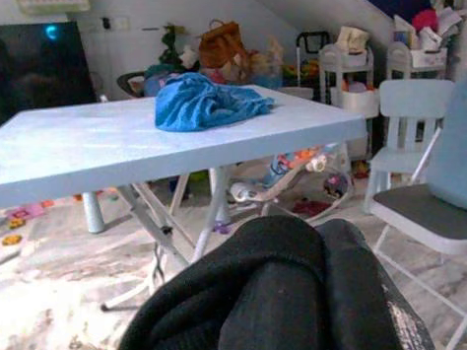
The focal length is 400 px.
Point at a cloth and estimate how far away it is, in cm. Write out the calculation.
Location: (191, 104)
Endpoints: (156, 102), (272, 102)
Size in pixels = 272 - 156 = 116 px
True size: about 25.5 cm
Distance from the camera = focal length * true size / size in pixels = 400 * 25.5 / 116 = 87.9 cm
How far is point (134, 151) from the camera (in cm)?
69.6
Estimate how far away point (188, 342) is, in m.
0.080
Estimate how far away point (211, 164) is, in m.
0.699
